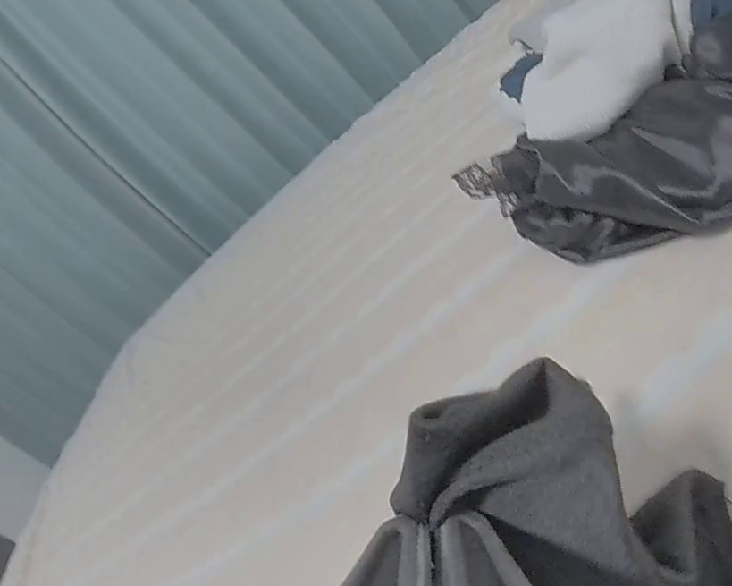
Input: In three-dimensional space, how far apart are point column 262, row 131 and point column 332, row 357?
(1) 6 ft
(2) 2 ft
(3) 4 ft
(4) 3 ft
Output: 3
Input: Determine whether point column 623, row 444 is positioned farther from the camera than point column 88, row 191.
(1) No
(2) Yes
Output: 1
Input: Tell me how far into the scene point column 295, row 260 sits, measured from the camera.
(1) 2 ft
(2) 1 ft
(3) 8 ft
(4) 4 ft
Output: 1
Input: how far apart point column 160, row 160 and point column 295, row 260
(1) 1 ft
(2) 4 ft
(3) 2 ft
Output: 2
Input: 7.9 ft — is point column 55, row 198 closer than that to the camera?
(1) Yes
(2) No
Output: 1
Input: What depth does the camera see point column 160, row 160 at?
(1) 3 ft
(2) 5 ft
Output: 2
